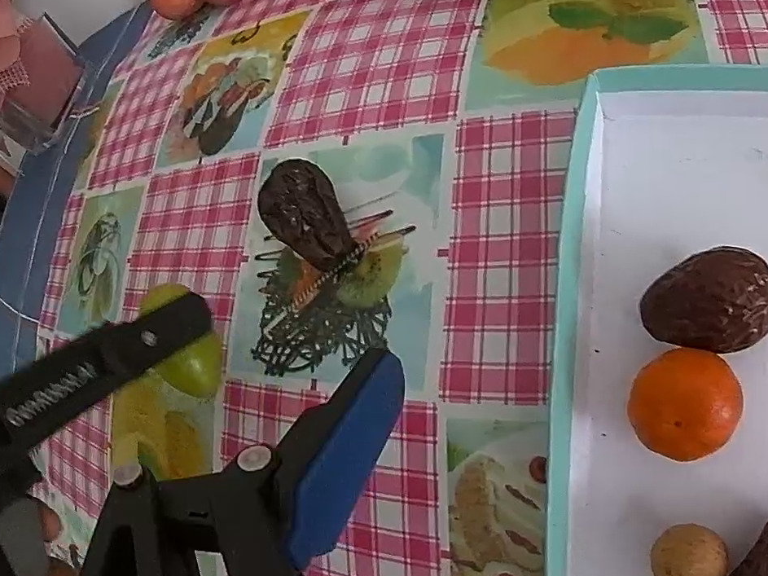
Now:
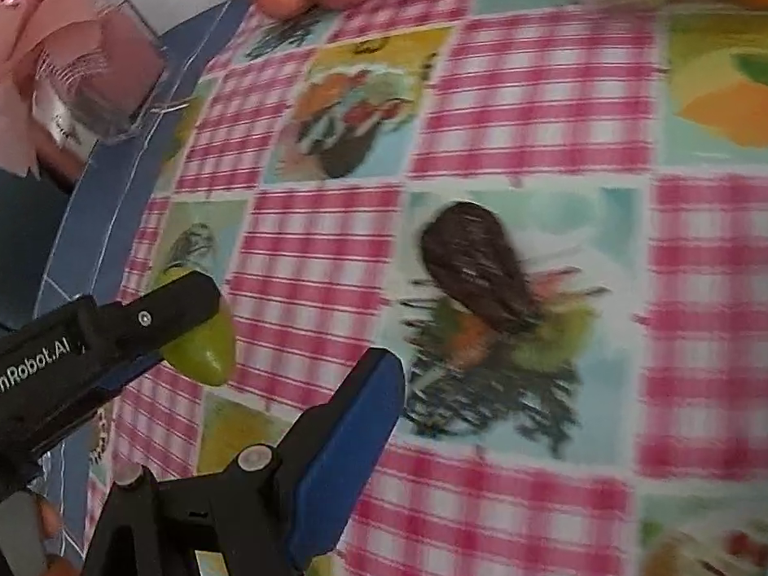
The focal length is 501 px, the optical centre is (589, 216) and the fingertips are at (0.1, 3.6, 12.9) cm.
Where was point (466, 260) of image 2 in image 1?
[292, 208]
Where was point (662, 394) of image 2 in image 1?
[464, 322]
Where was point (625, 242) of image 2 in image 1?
[431, 183]
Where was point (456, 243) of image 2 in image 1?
[285, 194]
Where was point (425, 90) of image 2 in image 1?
[283, 68]
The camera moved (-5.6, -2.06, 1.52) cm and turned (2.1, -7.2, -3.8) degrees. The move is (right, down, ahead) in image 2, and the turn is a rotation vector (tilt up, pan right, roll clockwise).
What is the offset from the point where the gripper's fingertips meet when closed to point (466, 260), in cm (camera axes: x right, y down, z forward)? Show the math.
Same point in image 1: (292, 208)
Lens distortion: too large to triangulate
Estimated depth ~ 18.7 cm
Right of the camera = (x - centre x) * depth / focal length = (466 - 589) * 18.7 / 501 = -4.6 cm
Down from the camera = (y - centre y) * depth / focal length = (260 - 216) * 18.7 / 501 = 1.6 cm
Offset = (right, down, depth) - fingertips = (-4.6, 1.6, 18.7) - (0.1, 3.6, 12.9) = (-4.7, -2.0, 5.8) cm
Between the fingers? no
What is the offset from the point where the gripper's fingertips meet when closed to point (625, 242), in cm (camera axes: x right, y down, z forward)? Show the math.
Same point in image 1: (431, 183)
Lens distortion: small
Corrected for the turn = (431, 183) rotated by (-2.1, 7.2, 3.8) degrees = (500, 194)
Disparity in x = 500 - 625 = -125 px
Pixels from centre = 500 - 589 = -89 px
Depth = (focal length * move right - pixels from centre * move ahead) / disparity = (501 * (-5.6) - (-89) * 1.52) / (-125) = (-2805.6 - (-135.28)) / (-125) = -2670.32 / (-125) = 21.4 cm
Right of the camera = (x - centre x) * depth / focal length = (625 - 589) * 21.4 / 501 = 1.5 cm
Down from the camera = (y - centre y) * depth / focal length = (242 - 216) * 21.4 / 501 = 1.1 cm
Offset = (right, down, depth) - fingertips = (1.5, 1.1, 21.4) - (0.1, 3.6, 12.9) = (1.4, -2.5, 8.5) cm
Between the fingers? no
